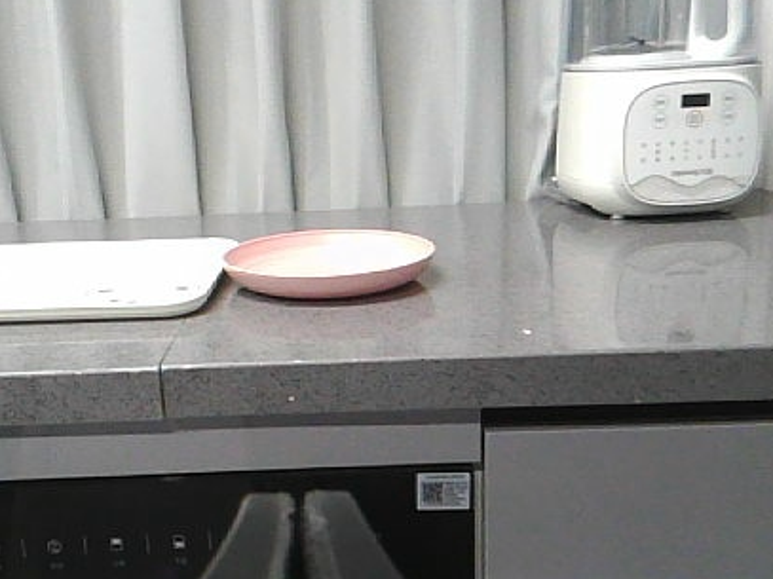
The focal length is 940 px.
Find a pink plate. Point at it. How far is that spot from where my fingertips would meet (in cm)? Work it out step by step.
Where the fingertips would meet: pixel (298, 565), depth ≈ 12.0 cm
Pink plate: pixel (282, 253), depth ≈ 94.3 cm
Ahead = object depth - fingertip depth = 94.3 - 12.0 = 82.3 cm
Right of the fingertips ≈ -1.6 cm
Down from the fingertips ≈ -10.8 cm
Straight-line distance = √(ahead² + right² + down²) = √(82.3² + (-1.6)² + (-10.8)²) = 83.0 cm
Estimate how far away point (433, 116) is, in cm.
125.6
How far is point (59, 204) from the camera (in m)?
1.30
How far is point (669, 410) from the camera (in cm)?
67.6
